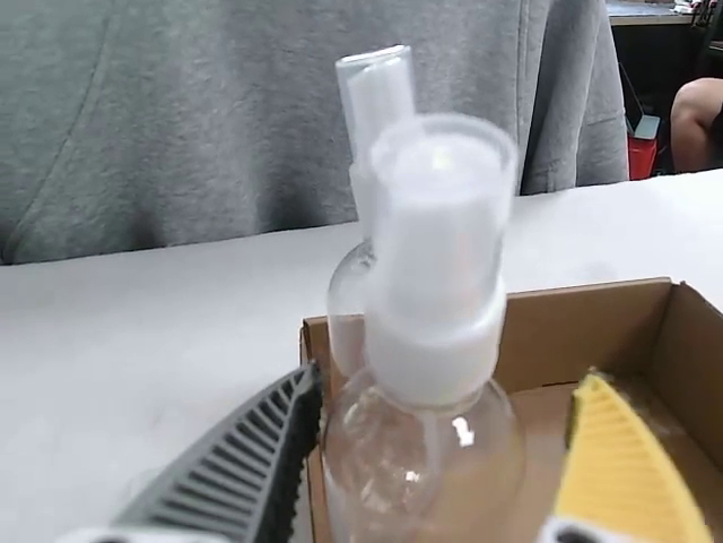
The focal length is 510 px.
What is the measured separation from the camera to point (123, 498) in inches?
7.31

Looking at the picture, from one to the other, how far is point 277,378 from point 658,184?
1.152 feet

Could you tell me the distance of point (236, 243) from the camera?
1.088 feet

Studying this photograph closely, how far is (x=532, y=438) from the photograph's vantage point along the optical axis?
0.204 m

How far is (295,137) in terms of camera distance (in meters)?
0.325

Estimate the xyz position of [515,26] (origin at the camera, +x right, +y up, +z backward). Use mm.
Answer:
(96, 154, -321)

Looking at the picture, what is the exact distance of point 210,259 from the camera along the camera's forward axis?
31.7 centimetres

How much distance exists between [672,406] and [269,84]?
0.262m

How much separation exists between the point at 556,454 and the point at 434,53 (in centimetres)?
23.1

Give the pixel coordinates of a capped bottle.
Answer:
(429, 341)

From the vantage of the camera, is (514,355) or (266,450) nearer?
(266,450)

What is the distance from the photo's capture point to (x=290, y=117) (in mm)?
316

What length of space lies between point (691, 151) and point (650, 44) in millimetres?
530

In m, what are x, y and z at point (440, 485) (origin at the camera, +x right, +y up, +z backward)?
(0.017, -0.046, -0.110)

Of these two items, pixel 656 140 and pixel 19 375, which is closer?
pixel 19 375

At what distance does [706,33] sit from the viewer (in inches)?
59.69

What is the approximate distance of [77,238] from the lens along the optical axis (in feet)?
1.055

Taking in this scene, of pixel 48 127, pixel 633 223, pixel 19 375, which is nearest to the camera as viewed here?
pixel 19 375
